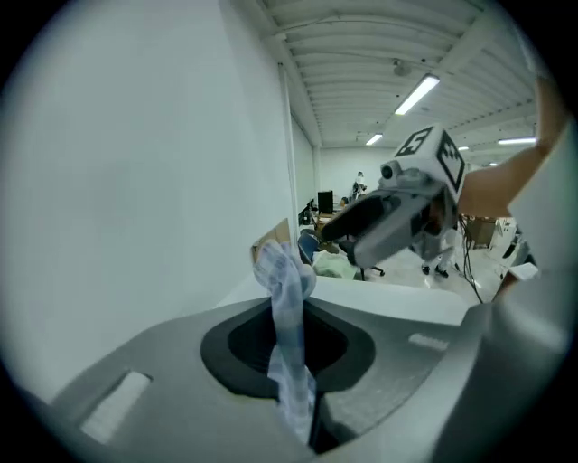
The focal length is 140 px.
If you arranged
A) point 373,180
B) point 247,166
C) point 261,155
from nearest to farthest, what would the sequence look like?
point 247,166
point 261,155
point 373,180

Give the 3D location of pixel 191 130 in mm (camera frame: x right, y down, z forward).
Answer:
(-309, -322, 334)

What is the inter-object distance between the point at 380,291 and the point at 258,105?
1137 millimetres

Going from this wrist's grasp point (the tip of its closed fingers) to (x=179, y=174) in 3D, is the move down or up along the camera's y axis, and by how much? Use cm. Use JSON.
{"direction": "up", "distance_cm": 21.7}

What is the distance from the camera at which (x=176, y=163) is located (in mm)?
313

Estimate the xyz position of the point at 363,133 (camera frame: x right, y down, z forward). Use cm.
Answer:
(226.1, -279.1, 317.1)

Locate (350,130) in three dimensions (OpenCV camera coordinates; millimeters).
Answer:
(1821, -2760, 3116)

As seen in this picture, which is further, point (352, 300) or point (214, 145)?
point (214, 145)

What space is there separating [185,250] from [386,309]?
1.782ft

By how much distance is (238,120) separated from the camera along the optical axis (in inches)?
21.82

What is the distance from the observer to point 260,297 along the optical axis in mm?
319

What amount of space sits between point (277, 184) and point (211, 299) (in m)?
0.896

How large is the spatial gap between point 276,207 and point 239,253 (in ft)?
1.717

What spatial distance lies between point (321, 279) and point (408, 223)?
297mm

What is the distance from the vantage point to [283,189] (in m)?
1.168

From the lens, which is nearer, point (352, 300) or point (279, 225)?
point (352, 300)

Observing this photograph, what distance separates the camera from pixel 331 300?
28.0cm

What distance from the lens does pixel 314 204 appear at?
12.796 ft

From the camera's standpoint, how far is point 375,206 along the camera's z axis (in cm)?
16.7

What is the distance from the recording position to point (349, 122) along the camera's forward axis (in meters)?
2.713

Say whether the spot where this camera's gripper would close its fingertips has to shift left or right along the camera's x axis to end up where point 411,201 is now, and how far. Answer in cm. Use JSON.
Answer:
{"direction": "right", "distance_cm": 11.9}

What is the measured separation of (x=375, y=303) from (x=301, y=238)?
100.8 centimetres

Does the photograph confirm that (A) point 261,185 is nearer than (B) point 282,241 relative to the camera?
Yes

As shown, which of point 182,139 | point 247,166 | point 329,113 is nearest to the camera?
point 182,139

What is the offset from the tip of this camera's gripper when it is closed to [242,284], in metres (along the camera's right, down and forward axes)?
(-0.134, 0.107, 0.262)

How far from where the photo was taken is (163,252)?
291 mm

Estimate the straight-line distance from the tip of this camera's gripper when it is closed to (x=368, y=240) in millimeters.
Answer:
77
